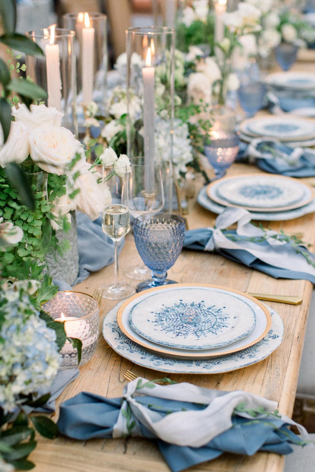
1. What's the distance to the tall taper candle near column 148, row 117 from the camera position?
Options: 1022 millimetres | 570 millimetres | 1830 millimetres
1830 millimetres
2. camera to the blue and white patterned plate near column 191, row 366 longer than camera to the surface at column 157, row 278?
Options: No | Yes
No
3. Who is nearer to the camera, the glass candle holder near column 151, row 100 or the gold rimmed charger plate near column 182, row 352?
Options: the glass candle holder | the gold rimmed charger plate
the gold rimmed charger plate
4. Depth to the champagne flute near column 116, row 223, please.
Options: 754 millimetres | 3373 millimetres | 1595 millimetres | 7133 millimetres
1595 millimetres
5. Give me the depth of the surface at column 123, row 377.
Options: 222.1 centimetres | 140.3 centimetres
140.3 centimetres
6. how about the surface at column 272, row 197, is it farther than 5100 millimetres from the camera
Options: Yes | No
No
